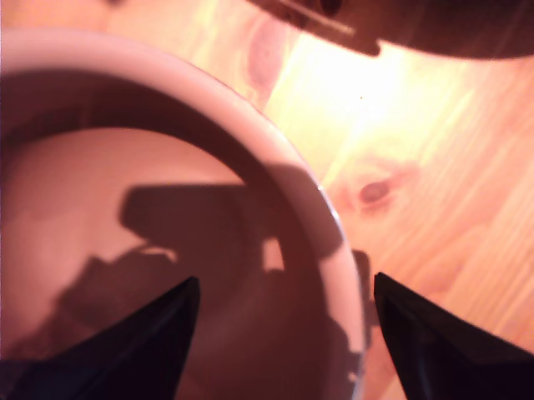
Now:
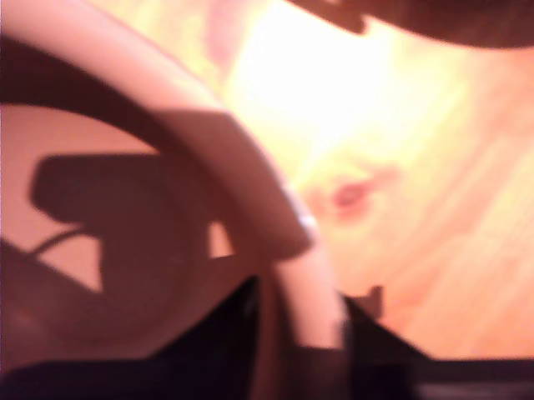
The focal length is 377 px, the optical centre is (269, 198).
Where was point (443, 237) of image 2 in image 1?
[463, 227]
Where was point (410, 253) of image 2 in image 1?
[433, 243]
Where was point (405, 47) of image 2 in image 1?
[416, 64]
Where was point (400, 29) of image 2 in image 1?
[410, 50]
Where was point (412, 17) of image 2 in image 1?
[420, 39]
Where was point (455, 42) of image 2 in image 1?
[460, 57]
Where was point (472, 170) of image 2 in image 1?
[486, 166]
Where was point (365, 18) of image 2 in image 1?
[379, 43]
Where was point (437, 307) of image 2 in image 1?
[463, 293]
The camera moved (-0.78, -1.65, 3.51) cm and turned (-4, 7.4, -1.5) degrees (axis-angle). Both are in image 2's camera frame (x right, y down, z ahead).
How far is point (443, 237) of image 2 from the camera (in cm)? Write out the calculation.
Same point in image 1: (463, 227)
Lens distortion: small
With the camera's turn undone = (463, 227) rotated by (4, -7.4, 1.5) degrees = (404, 204)
Disparity in x = 404 - 443 = -39 px
Pixels from centre = 404 - 269 = 135 px
Depth = (focal length · move right - pixels from centre · move ahead) / disparity = (377 · (-0.78) - 135 · 3.51) / (-39) = (-294.06 - 473.85) / (-39) = -767.91 / (-39) = 19.7 cm
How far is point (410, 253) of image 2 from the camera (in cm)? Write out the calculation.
Same point in image 1: (433, 243)
Lens distortion: small
With the camera's turn undone = (433, 243) rotated by (4, -7.4, 1.5) degrees = (376, 218)
Disparity in y = 218 - 253 = -35 px
Pixels from centre = 218 - 198 = 20 px
Depth = (focal length · move down - pixels from centre · move ahead) / disparity = (377 · (-1.65) - 20 · 3.51) / (-35) = (-622.05 - 70.2) / (-35) = -692.25 / (-35) = 19.8 cm
